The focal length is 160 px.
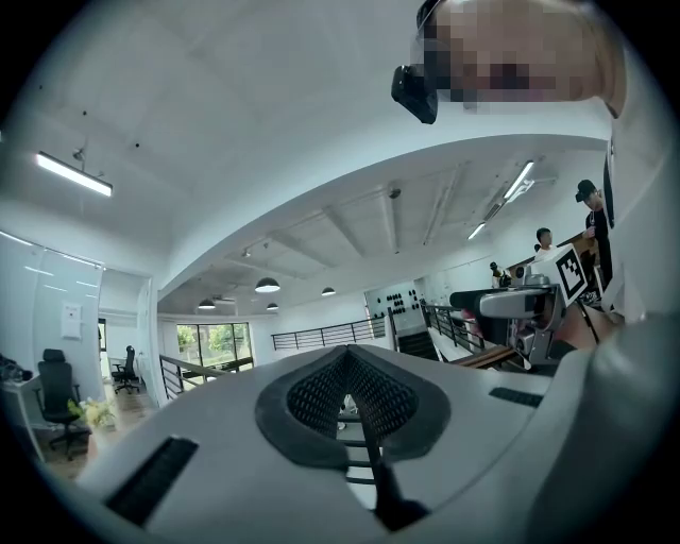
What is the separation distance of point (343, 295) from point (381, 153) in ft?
23.736

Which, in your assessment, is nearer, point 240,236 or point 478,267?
point 240,236

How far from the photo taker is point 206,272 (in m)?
4.438

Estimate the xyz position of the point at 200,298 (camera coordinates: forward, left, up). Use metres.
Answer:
(4.776, 5.265, -1.062)

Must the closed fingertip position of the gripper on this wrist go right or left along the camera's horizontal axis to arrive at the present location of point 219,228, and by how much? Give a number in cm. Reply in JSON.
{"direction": "left", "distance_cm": 128.3}

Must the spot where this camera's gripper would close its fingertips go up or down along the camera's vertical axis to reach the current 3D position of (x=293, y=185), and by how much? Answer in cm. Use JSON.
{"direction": "up", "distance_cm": 70.0}

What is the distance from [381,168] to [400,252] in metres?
6.556

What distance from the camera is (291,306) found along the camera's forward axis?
797.8 centimetres

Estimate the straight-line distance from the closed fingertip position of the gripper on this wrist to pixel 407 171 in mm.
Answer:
1269

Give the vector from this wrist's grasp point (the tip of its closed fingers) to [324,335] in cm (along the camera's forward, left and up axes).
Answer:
(750.5, 85.2, -322.9)

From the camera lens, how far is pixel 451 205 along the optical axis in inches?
157.21

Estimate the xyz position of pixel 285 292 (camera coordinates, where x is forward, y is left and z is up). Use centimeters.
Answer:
(815.0, 297.7, -122.5)

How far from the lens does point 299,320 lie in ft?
26.483

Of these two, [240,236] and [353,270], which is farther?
[353,270]

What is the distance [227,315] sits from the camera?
5611 mm

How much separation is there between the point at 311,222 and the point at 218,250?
2942 millimetres

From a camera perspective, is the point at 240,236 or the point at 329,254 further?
the point at 329,254

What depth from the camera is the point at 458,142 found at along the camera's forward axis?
0.756m

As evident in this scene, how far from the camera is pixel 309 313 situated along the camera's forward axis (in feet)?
26.272

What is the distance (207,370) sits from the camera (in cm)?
117.2

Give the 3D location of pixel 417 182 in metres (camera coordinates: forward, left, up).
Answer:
(3.214, -1.738, 2.018)

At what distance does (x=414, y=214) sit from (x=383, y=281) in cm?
341.7

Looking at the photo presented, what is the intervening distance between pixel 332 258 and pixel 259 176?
526.8 centimetres

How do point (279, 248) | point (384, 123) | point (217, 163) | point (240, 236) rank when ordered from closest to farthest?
point (384, 123)
point (240, 236)
point (217, 163)
point (279, 248)

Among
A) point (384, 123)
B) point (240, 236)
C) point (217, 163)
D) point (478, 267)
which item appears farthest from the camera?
point (478, 267)

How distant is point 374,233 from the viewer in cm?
530.5

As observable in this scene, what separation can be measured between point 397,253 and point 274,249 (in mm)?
5219
